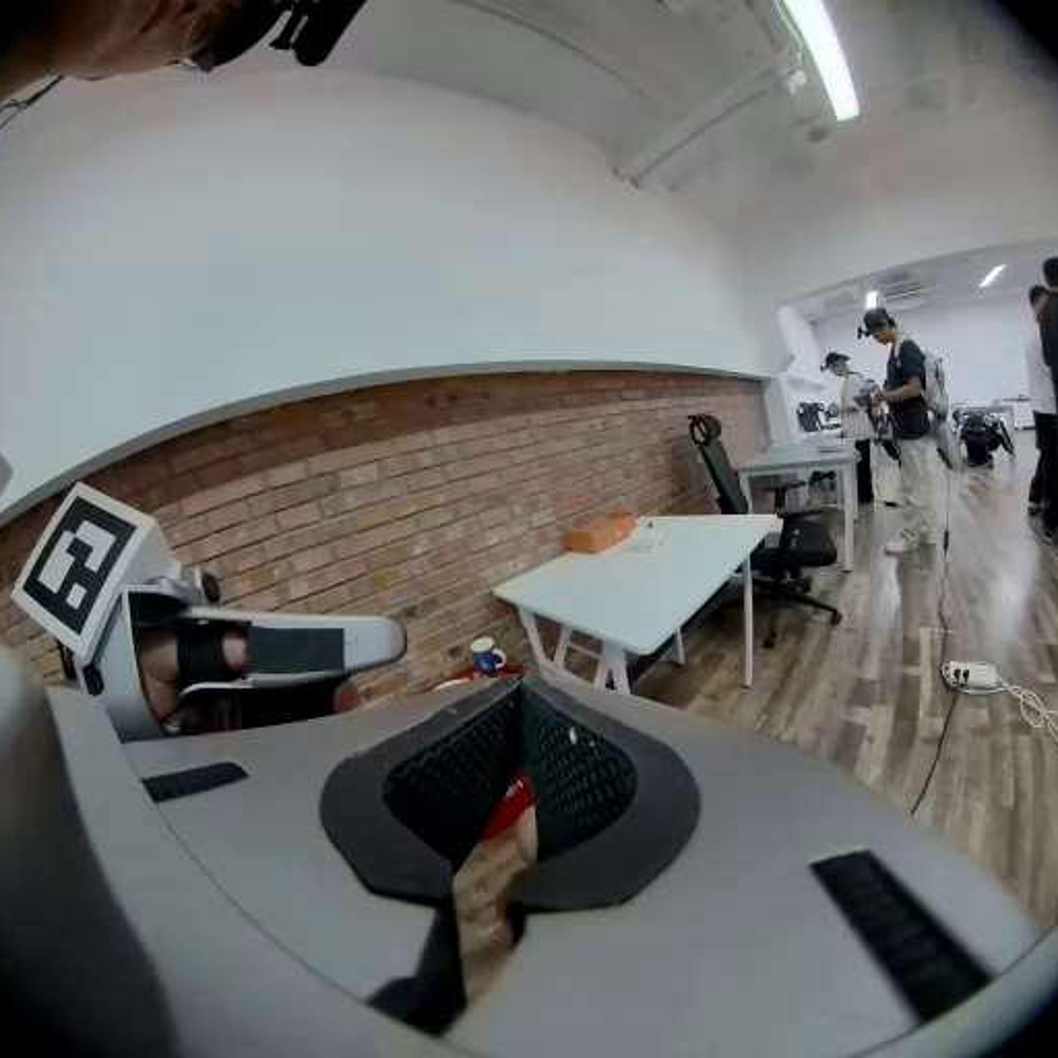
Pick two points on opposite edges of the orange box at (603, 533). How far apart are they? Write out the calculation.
Physical span ≈ 28.7 cm
Opposite edges: (567, 548), (636, 520)
Span in pixels = √((636 - 567)² + (548 - 520)²) = 74 px
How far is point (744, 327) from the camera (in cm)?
202.5
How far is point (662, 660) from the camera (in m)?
1.44
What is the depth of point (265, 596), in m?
0.68
